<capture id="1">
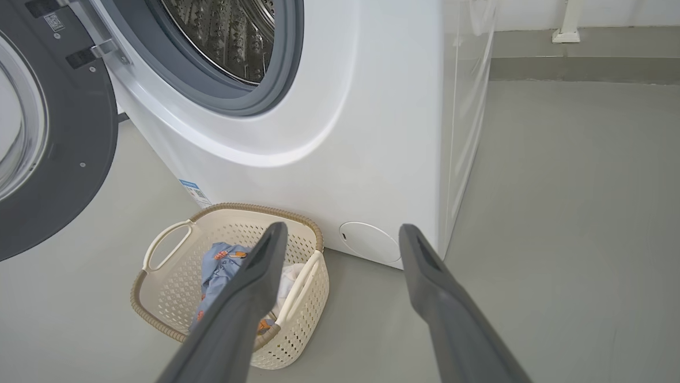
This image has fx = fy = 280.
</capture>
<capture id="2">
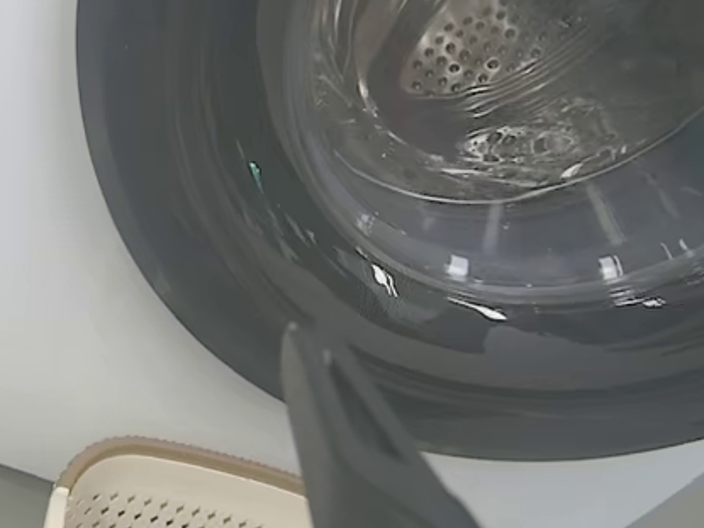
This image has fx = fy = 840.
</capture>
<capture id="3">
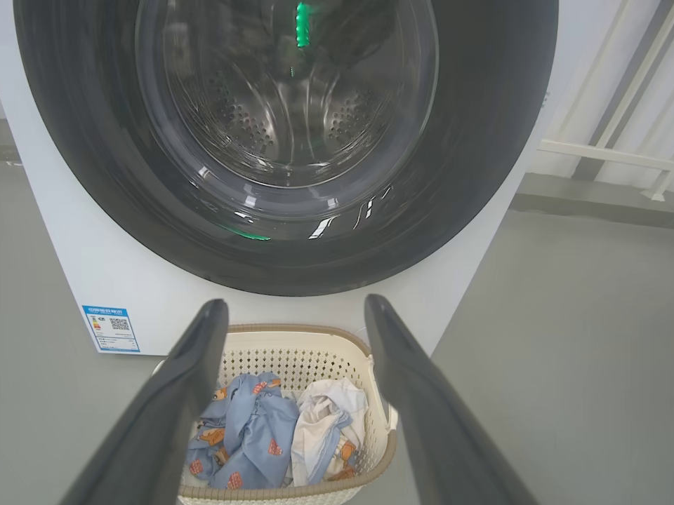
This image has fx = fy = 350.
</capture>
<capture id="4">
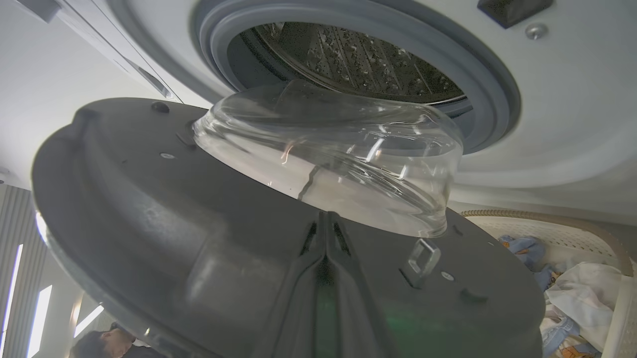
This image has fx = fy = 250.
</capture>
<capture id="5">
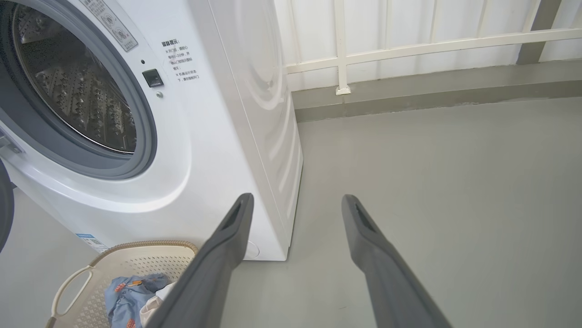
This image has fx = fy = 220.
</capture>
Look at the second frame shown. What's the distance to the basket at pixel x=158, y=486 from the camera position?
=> 54.8 cm
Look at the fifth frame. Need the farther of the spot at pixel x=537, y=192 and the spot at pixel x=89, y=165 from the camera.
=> the spot at pixel x=537, y=192
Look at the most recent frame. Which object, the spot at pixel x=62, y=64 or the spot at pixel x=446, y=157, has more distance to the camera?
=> the spot at pixel x=446, y=157
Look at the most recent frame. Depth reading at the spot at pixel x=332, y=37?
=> 96.5 cm
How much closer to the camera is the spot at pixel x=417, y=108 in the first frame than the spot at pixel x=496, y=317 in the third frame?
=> 54.4 cm
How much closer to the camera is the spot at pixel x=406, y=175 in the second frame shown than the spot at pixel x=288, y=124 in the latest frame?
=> 11.3 cm
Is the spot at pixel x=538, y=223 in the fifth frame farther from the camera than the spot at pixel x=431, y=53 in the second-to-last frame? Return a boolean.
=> true
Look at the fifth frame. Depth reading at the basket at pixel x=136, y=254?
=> 51.9 cm
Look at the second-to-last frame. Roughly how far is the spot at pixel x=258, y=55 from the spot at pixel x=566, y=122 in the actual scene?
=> 31.8 cm
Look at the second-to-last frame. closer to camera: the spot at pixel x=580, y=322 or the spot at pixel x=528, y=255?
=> the spot at pixel x=580, y=322
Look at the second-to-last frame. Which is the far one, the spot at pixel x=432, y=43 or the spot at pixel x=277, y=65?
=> the spot at pixel x=277, y=65
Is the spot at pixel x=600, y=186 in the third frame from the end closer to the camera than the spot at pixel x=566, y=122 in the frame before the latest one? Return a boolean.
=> false
